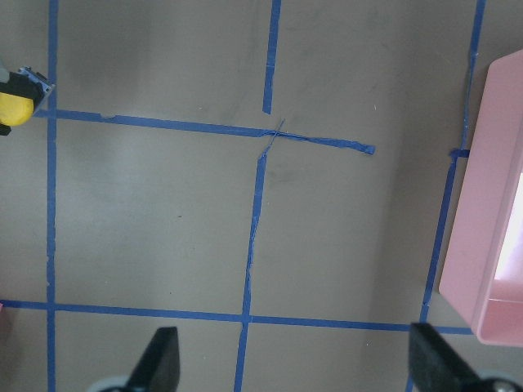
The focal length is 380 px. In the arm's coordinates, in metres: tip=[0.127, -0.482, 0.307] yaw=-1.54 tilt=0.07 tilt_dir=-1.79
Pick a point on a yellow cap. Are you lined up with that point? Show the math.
Yellow cap: pixel (17, 108)
Spot straight below the gripper: (257, 214)
Error right in the image ≈ -0.199 m
Error up in the image ≈ 0.117 m
Image right, in the arm's axes = (cos(yaw), sin(yaw)) = (cos(-1.54), sin(-1.54)) = (0.031, -1.000)
Image up, in the arm's axes = (-sin(yaw), cos(yaw)) = (1.000, 0.031)
Move = error right × image right + error up × image up = -0.199 × (0.031, -1.000) + 0.117 × (1.000, 0.031) = (0.111, 0.203) m
New position = tip + move = (0.127, -0.482) + (0.111, 0.203) = (0.238, -0.279) m
Distance to move = √(0.111² + 0.203²) = 0.231 m
Lined up (within 0.02 m)? 0.231 ≥ 0.02, so no
